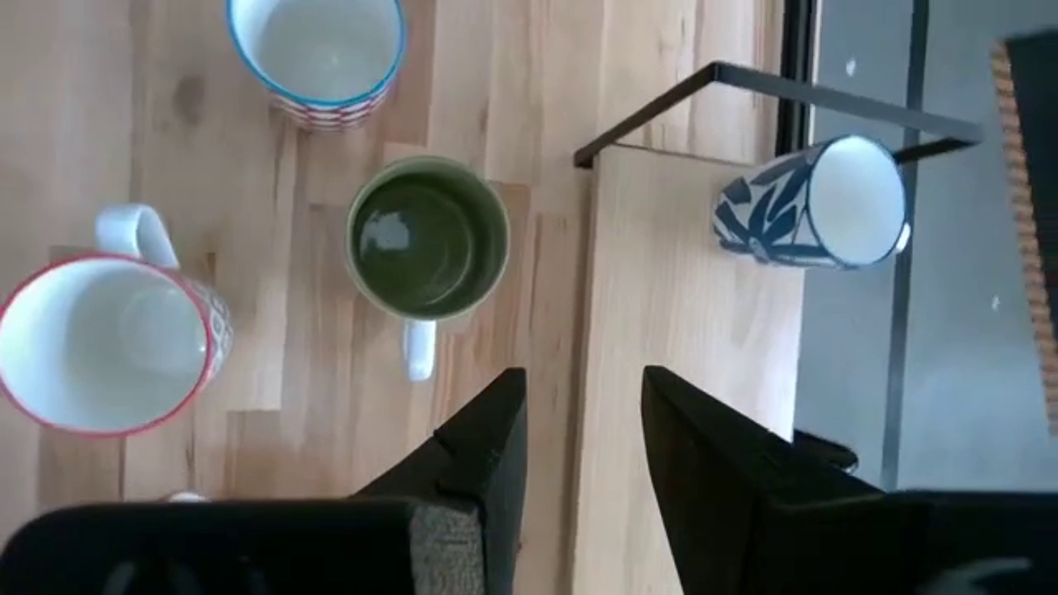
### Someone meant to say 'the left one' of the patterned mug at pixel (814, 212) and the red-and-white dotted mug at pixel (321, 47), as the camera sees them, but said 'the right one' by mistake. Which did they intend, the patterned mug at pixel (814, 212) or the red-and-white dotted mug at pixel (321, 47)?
the red-and-white dotted mug

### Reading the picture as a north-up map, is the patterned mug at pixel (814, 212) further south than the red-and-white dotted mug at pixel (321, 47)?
yes

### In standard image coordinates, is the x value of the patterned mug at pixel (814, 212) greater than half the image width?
yes

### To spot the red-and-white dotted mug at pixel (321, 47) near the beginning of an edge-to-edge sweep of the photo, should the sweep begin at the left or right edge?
left

